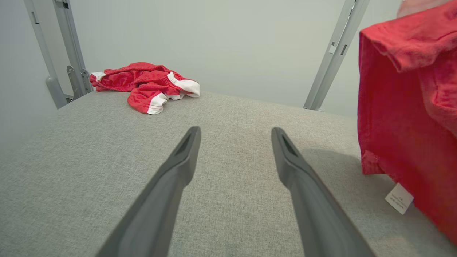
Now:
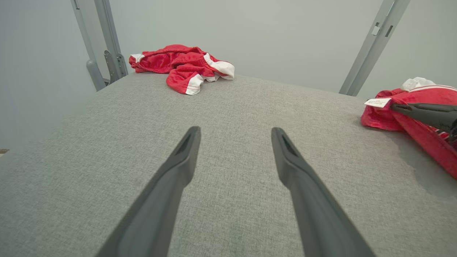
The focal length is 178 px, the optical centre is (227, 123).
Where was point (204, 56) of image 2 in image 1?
[168, 75]
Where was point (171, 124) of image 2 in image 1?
[128, 146]
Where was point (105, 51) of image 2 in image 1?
[68, 67]
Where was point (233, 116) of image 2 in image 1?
hidden
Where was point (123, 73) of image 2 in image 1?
[87, 89]
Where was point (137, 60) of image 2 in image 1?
[97, 79]
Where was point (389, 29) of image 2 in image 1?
[343, 48]
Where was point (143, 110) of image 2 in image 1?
[99, 132]
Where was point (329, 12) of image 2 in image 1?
[289, 33]
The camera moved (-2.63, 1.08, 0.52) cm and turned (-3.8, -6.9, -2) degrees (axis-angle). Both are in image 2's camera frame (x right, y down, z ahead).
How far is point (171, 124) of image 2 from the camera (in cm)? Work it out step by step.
Match in image 1: (128, 146)
Lens distortion: small
Corrected for the turn = (128, 146) rotated by (3.8, 6.9, 2) degrees = (154, 130)
Disparity in x = 154 - 171 = -17 px
Pixels from centre = 154 - 227 = -73 px
Depth = (focal length * move right - pixels from centre * move ahead) / disparity = (178 * (-2.63) - (-73) * 0.52) / (-17) = (-468.14 - (-37.96)) / (-17) = -430.18 / (-17) = 25.3 cm
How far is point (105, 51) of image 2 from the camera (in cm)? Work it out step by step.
Match in image 1: (68, 67)
Lens distortion: too large to triangulate
Depth by eye: about 75.7 cm
